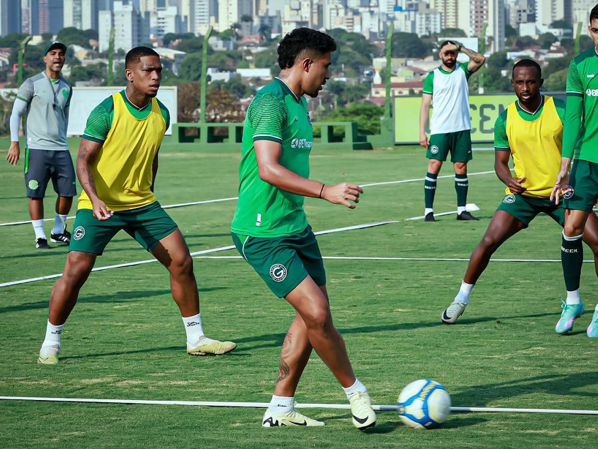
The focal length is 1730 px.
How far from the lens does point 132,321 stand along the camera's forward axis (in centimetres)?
1345

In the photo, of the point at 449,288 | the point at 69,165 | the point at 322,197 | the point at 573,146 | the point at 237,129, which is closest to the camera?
the point at 322,197

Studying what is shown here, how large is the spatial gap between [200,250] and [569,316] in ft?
26.2

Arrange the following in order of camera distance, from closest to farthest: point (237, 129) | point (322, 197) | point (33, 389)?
point (322, 197) → point (33, 389) → point (237, 129)

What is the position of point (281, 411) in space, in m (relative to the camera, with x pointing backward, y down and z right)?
(-8.91, 0.96, -0.09)

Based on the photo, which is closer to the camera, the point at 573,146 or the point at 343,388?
the point at 343,388

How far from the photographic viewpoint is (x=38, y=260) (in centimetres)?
1877

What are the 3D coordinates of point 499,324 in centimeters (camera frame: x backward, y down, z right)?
(-1300, 75, 151)

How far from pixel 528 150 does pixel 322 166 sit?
2726cm

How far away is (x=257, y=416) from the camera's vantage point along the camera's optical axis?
9259 millimetres

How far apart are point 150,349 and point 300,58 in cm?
374

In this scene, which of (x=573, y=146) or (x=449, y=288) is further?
(x=449, y=288)

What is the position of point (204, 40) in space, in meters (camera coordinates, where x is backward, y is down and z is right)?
(-55.50, -5.88, -3.02)

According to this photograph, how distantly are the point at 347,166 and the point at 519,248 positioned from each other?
2091 centimetres

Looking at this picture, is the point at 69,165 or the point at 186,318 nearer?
the point at 186,318

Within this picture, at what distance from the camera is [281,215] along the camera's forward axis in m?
8.87

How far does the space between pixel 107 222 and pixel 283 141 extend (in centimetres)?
318

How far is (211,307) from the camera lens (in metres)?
14.3

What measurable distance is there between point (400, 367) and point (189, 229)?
1229 cm

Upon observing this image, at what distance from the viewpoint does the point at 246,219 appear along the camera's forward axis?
892cm

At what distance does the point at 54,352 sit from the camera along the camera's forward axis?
1136 centimetres

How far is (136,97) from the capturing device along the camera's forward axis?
11840 millimetres

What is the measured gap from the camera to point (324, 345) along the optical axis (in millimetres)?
8647
